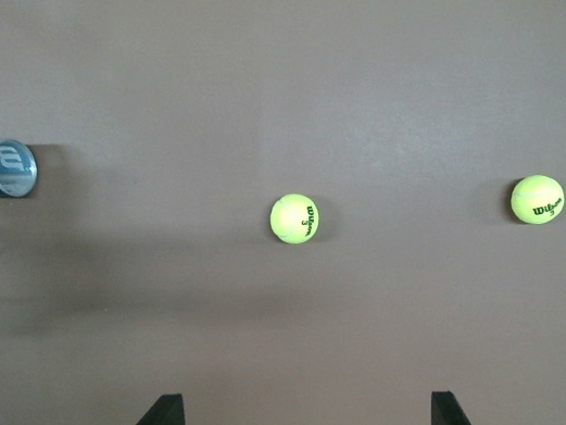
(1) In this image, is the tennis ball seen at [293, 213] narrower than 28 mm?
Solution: no
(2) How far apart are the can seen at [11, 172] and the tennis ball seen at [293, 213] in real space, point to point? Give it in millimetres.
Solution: A string stretched from the can seen at [11, 172] to the tennis ball seen at [293, 213] would measure 390 mm.
